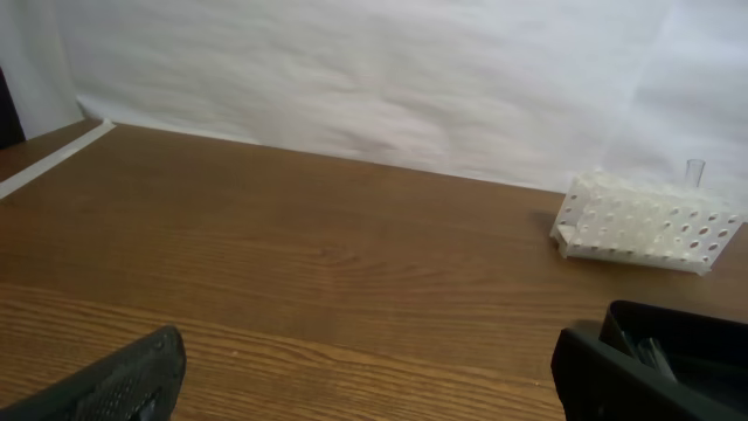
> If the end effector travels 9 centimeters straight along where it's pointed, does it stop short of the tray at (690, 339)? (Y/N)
Y.
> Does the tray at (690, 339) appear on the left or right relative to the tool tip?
Right.
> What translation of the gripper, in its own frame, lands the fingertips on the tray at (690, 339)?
Right: 26.9 centimeters, then down: 17.0 centimeters, then forward: 18.8 centimeters.
